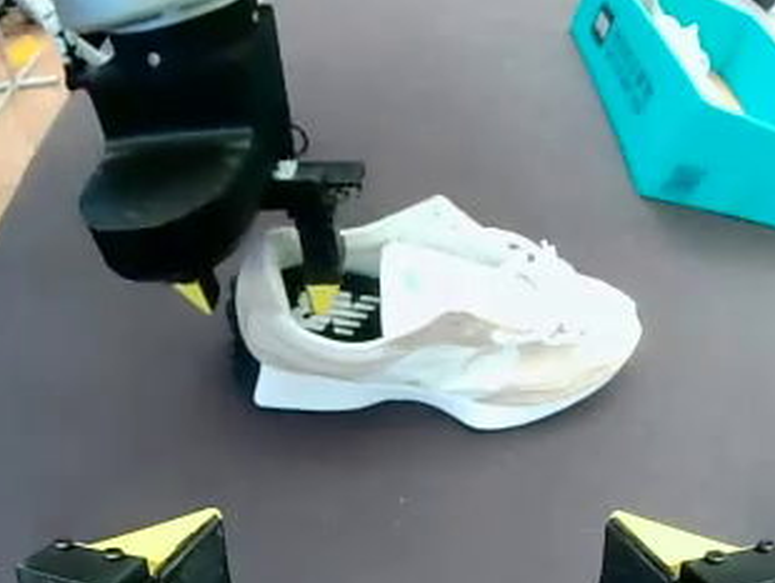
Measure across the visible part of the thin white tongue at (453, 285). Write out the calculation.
Physical size ~ 9.1 cm
Edges: (381, 291), (526, 280)
Apparent size = sqrt((526 - 381)**2 + (291 - 280)**2) = 145 px
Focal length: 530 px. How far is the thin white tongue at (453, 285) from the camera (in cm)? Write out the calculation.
Depth = focal length * physical size / apparent size = 530 * 9.1 / 145 = 33.3 cm
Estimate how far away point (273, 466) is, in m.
0.330
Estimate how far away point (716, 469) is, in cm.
38.1
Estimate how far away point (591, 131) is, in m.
0.560
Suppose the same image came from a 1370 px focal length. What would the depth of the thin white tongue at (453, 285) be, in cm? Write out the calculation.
Depth = focal length * physical size / apparent size = 1370 * 9.1 / 145 = 86.0 cm
